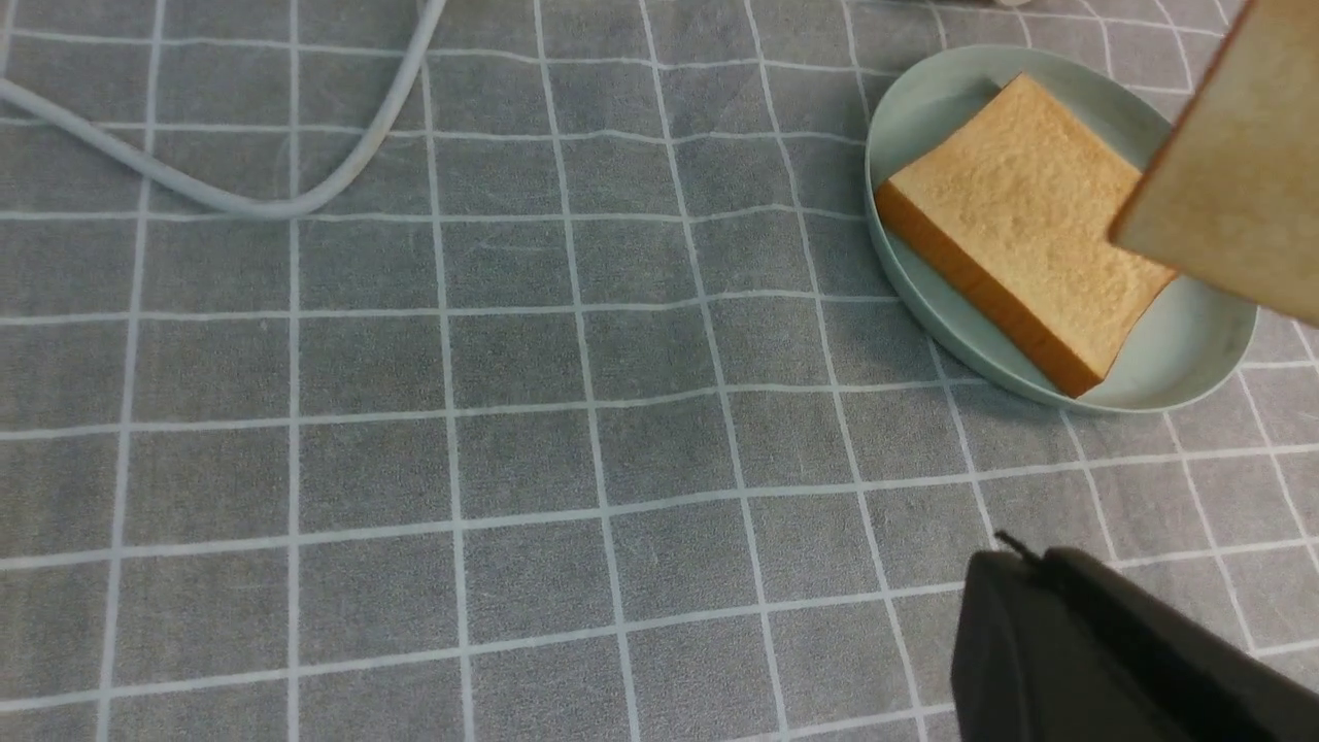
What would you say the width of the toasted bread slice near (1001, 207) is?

About 0.104 m.

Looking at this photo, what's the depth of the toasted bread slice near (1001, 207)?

About 0.370 m.

